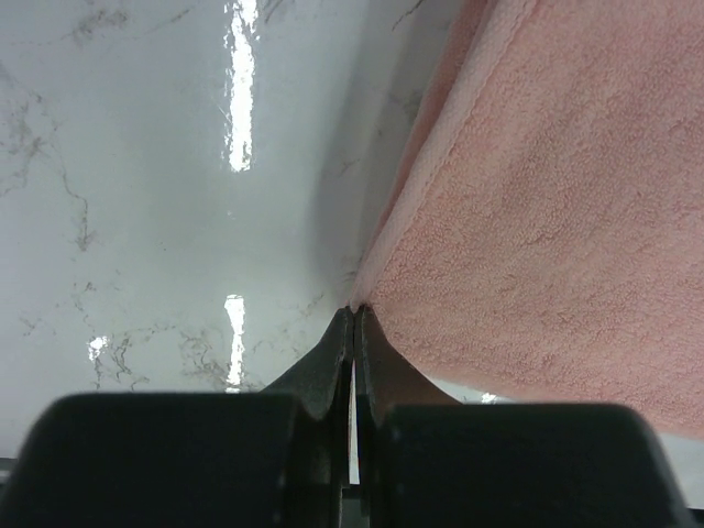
> please estimate depth for the towel near column 550, row 198
Report lengths in m. Reply in plain English.
It's 0.137 meters away.
> is pixel column 199, row 194 closer than 0.06 meters to the camera
Return a boolean.
False
> Given pixel column 209, row 156 and pixel column 476, row 54, return the one closer to the camera. Reply in plain English.
Pixel column 476, row 54 is in front.
> Which is nearer in depth, pixel column 267, row 111 or pixel column 227, row 453? Reply in plain English.
Should be pixel column 227, row 453.
> Give me the depth of pixel column 425, row 185. Report lengths in m. Reply in plain English.
Estimated at 0.131 meters.
> Let me know the depth of pixel column 358, row 323. Report lengths in m. Reply in plain English.
Its depth is about 0.127 meters.
